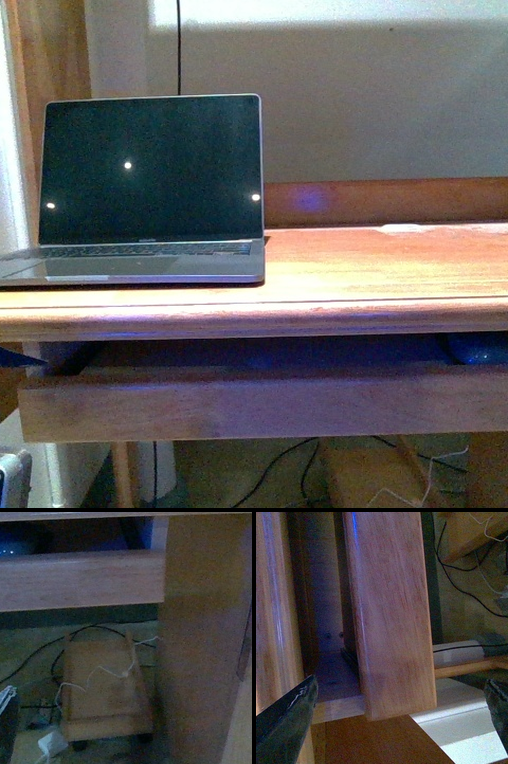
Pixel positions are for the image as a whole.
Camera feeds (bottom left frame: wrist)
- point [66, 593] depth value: 12.2 inches
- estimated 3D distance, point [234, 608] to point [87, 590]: 7.8 inches
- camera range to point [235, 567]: 15.5 inches
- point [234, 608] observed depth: 16.2 inches
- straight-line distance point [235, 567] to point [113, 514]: 7.3 inches
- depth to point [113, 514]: 10.7 inches
